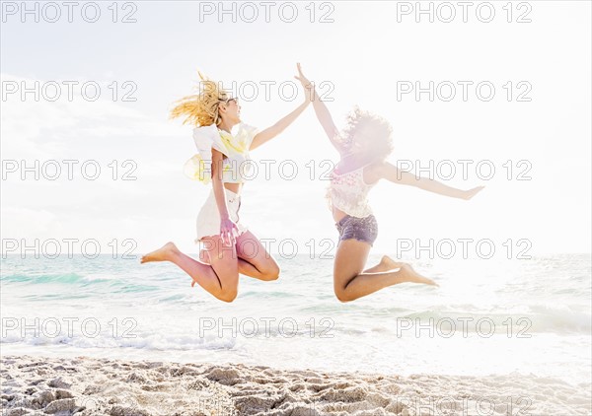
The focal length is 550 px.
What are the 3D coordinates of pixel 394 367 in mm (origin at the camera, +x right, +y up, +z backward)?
(1721, -2793, -9664)

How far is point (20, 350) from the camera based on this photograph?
1077 cm

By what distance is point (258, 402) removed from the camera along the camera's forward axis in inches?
252

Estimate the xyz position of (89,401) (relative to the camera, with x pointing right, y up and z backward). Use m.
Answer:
(-2.36, -2.21, -6.29)

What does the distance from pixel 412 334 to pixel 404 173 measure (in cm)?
926

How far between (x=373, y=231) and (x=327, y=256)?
105ft

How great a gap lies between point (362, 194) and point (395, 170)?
0.46 m

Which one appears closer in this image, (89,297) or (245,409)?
(245,409)

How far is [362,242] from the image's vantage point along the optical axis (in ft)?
15.6

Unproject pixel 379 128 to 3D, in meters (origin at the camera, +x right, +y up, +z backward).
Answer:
(0.71, 0.68, -4.71)

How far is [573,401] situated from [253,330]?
754 cm

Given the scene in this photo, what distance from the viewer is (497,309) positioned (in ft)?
56.6

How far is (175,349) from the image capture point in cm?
1108

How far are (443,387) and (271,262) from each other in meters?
4.31

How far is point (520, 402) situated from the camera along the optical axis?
22.8ft

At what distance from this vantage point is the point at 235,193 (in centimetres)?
441

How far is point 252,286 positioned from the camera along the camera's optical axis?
69.3 feet

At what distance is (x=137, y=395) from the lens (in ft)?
21.7

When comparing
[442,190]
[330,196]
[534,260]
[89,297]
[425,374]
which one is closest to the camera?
[442,190]

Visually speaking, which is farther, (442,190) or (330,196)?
(330,196)

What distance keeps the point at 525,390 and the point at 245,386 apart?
3845mm

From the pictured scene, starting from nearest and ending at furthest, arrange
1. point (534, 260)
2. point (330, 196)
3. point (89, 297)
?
point (330, 196), point (89, 297), point (534, 260)

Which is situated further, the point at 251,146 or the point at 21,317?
the point at 21,317
